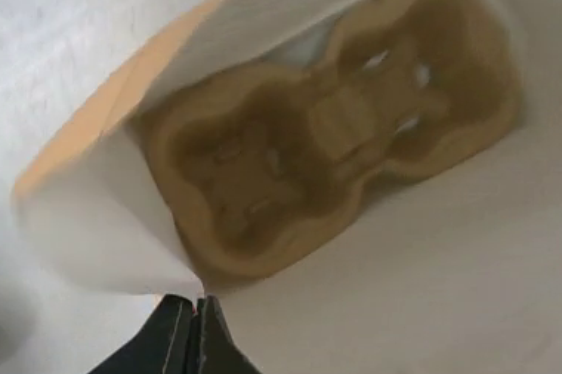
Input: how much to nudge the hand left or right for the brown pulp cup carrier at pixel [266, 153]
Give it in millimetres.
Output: Should be 35 millimetres to the right.
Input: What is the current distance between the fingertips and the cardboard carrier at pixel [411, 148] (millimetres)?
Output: roughly 246 millimetres
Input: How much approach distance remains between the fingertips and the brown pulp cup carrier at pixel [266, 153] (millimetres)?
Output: About 181 millimetres.
